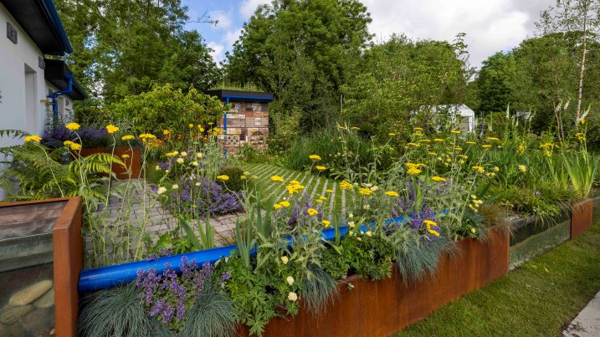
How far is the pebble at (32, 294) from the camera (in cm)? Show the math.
Endpoints: (8, 304), (52, 282)
Real size ≈ 17.7 cm
Size in pixels = √((52 - 8)² + (304 - 282)²) = 49 px
Focal length ≈ 290 px
Distance from the camera = focal length · real size / size in pixels = 290 · 17.7 / 49 = 104.8 cm
